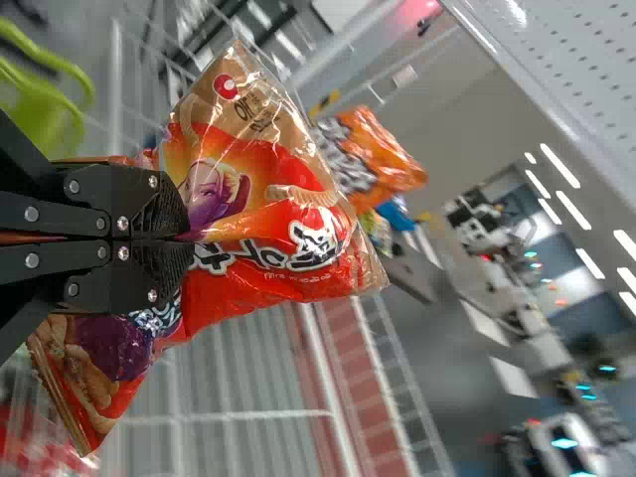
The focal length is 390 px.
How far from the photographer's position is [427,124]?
2.029m

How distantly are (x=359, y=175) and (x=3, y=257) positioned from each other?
15.59 inches

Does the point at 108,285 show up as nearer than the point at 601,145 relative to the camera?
Yes

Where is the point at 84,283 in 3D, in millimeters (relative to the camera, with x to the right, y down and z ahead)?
(-69, 14, 113)

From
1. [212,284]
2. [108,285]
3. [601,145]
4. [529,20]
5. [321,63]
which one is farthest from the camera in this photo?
[321,63]

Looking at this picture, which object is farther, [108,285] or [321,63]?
[321,63]

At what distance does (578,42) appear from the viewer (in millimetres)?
387

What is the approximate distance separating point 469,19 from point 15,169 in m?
0.523

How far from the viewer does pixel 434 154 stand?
2.199 m

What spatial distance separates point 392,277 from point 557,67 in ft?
3.691

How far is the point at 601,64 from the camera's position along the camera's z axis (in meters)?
0.367

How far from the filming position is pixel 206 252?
17.1cm

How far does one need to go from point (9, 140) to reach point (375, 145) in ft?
1.372

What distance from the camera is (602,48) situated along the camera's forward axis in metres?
0.371

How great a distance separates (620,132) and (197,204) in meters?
0.363

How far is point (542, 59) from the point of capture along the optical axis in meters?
0.404

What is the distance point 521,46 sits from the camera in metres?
0.423

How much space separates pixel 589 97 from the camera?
14.29 inches

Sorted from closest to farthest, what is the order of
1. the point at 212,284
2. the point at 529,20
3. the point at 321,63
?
the point at 212,284, the point at 529,20, the point at 321,63

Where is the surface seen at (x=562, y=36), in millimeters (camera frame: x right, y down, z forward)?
(247, -206, 398)

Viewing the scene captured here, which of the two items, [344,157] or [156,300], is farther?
[344,157]

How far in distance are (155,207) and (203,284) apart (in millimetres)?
48

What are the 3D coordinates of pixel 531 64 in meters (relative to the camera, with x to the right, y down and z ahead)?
(0.220, -0.182, 0.409)
